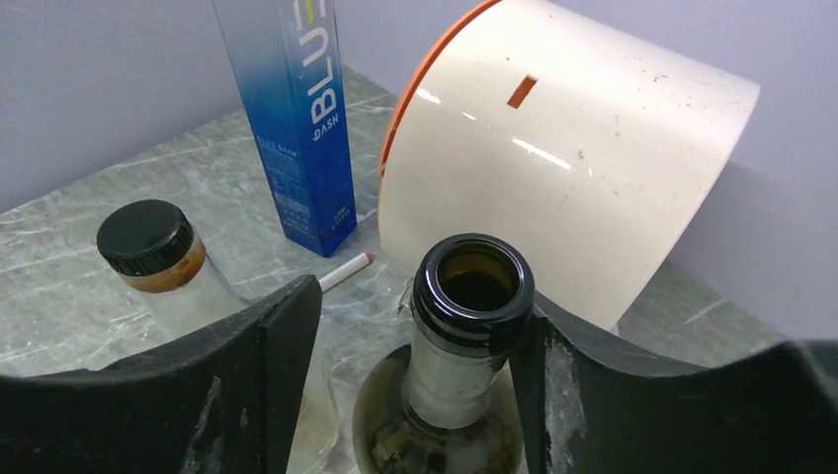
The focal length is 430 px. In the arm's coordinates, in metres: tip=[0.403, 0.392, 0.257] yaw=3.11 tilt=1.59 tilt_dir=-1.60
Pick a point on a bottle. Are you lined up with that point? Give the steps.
Bottle: at (435, 417)
Spot straight below the gripper: (406, 350)
Offset right in the picture ≈ 0.009 m
Offset up in the picture ≈ -0.038 m
Picture right, in the arm's axes = (cos(yaw), sin(yaw)) = (cos(3.11), sin(3.11)) = (-1.000, 0.032)
Picture up, in the arm's axes = (-sin(yaw), cos(yaw)) = (-0.032, -1.000)
Move = offset right × picture right + offset up × picture up = 0.009 × (-1.000, 0.032) + (-0.038) × (-0.032, -1.000) = (-0.008, 0.038) m
New position = tip + move = (0.403, 0.392) + (-0.008, 0.038) = (0.395, 0.430) m
Distance to move = √((-0.008)² + 0.038²) = 0.039 m
Lined up (within 0.02 m)? 0.039 ≥ 0.02, so no
